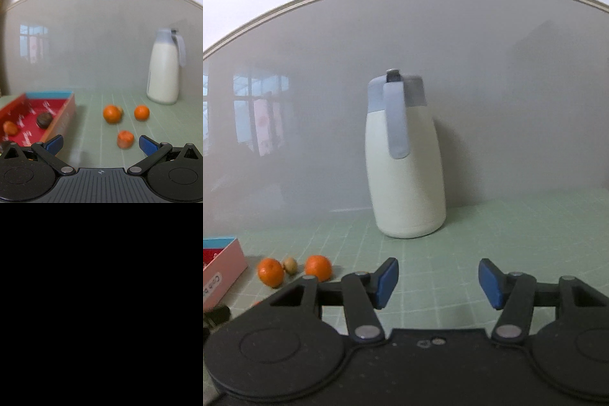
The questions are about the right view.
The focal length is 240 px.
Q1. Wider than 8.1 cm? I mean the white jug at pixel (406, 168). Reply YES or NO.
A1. YES

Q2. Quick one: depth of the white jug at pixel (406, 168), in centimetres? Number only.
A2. 34.7

